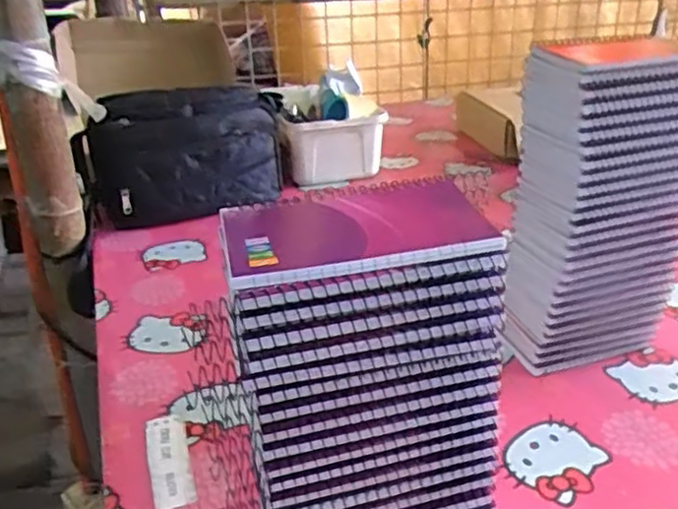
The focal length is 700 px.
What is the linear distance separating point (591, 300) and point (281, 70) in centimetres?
118.0

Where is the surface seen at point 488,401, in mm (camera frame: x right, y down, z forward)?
(82, 81, 382)

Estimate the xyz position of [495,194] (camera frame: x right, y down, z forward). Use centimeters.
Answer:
(23.0, -8.8, 101.7)

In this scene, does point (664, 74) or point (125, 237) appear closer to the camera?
point (664, 74)

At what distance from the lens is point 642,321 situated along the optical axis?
0.654 metres

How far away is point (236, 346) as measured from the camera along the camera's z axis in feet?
1.054

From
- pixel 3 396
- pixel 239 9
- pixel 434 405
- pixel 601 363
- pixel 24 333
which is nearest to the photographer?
pixel 434 405

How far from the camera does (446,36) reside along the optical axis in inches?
61.12

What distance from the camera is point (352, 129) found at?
1062mm

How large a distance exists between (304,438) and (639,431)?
1.164 feet

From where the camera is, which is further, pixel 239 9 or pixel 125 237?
pixel 239 9

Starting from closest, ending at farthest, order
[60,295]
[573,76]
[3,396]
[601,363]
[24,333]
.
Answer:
[573,76]
[601,363]
[60,295]
[3,396]
[24,333]

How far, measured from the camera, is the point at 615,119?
0.548m

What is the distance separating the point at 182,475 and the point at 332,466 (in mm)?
230

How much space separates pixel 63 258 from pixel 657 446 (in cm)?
69.9

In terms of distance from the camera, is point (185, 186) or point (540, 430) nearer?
point (540, 430)

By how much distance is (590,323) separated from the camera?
0.636 metres

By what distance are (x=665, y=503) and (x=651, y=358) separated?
185mm

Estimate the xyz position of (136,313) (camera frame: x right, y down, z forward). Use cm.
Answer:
(-22.4, 6.5, 78.2)

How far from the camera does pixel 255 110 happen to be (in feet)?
3.312

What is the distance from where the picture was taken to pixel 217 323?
0.314 m

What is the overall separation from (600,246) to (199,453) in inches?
15.13

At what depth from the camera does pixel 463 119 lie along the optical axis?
1.313 meters
